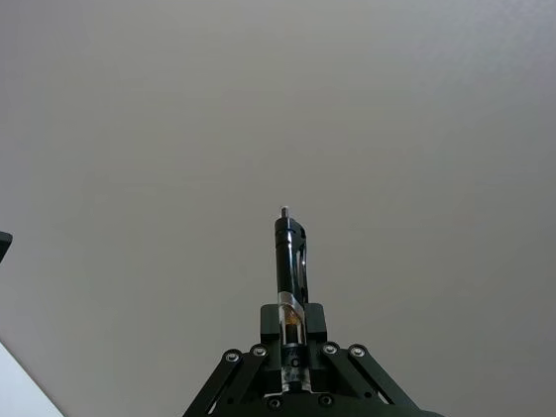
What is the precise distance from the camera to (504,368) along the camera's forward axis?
0.268 metres

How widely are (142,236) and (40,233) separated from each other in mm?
130

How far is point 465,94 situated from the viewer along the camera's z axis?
294 millimetres

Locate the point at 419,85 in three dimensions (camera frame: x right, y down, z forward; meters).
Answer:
(0.113, -0.098, 0.307)

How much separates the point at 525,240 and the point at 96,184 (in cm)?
38.7

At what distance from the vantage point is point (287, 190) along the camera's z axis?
33.5cm

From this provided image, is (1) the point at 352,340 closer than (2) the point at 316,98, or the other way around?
(1) the point at 352,340

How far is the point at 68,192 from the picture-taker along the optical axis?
0.412 meters

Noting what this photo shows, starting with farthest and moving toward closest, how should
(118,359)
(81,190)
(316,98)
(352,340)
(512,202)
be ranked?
(81,190), (118,359), (316,98), (352,340), (512,202)

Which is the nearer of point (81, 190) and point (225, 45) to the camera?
point (225, 45)

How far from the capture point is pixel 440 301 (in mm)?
286

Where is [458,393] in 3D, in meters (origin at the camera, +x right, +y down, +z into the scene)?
(0.128, 0.131, 0.276)

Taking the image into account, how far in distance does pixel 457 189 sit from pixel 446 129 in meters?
0.048

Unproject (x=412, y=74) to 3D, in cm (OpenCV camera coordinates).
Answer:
(10.9, -10.8, 31.0)

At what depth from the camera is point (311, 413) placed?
10.6cm

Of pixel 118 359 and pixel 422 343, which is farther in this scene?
pixel 118 359

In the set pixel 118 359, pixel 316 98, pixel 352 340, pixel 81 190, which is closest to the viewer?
pixel 352 340

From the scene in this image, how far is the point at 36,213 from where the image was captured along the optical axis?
42.2cm

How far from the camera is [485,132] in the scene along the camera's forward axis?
0.286m

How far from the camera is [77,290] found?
39.4 centimetres

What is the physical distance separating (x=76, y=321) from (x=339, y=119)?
0.320m

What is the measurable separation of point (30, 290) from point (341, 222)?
335mm

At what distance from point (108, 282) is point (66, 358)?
0.283 feet
